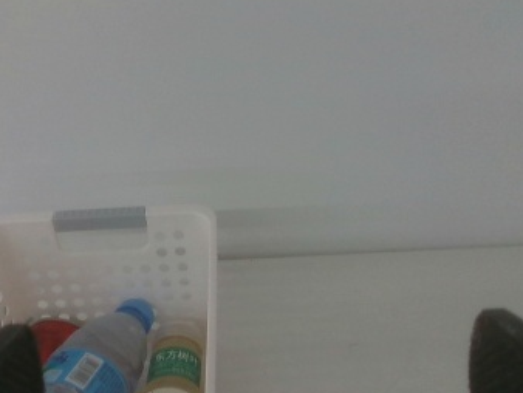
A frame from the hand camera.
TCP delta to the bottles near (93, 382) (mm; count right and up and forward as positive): (-96, -209, 280)
